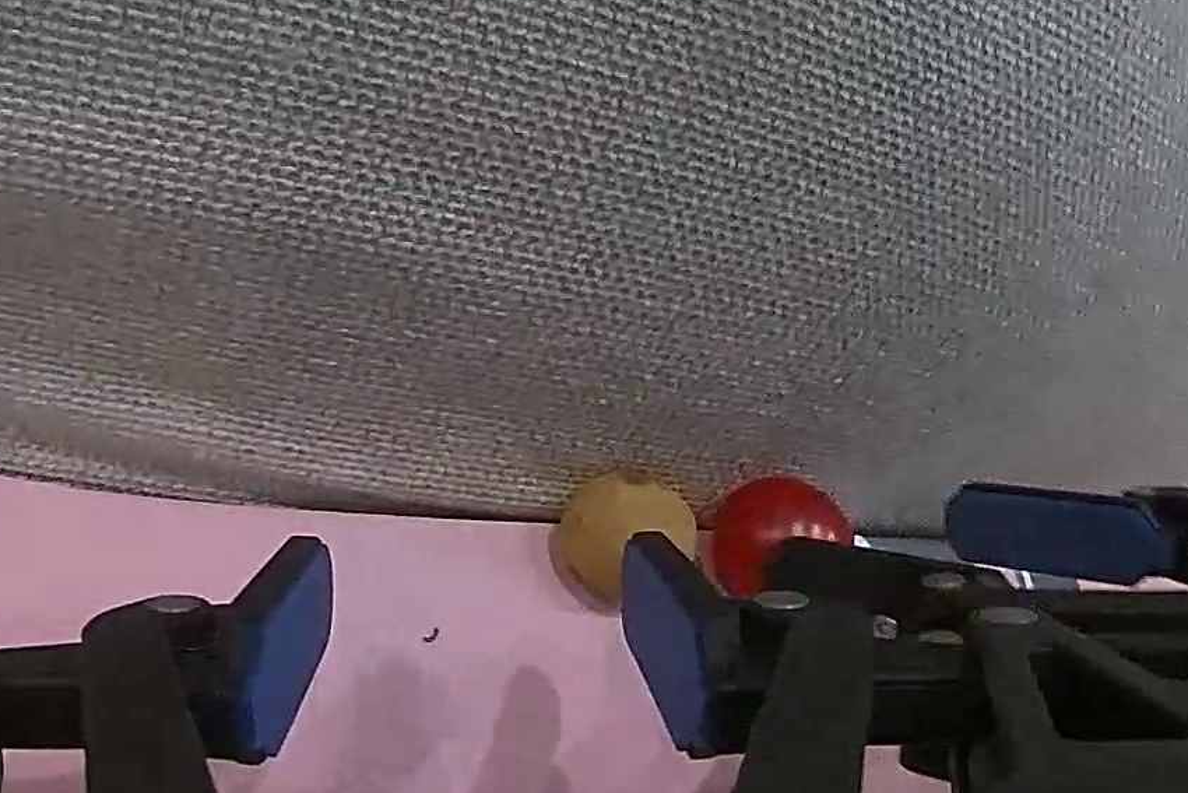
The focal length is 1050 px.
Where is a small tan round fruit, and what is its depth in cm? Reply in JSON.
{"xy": [607, 497], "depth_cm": 21.2}
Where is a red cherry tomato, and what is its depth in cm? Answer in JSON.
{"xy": [777, 509], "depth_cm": 22.1}
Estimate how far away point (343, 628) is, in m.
0.19
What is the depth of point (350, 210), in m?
0.17
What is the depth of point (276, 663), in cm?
10.4
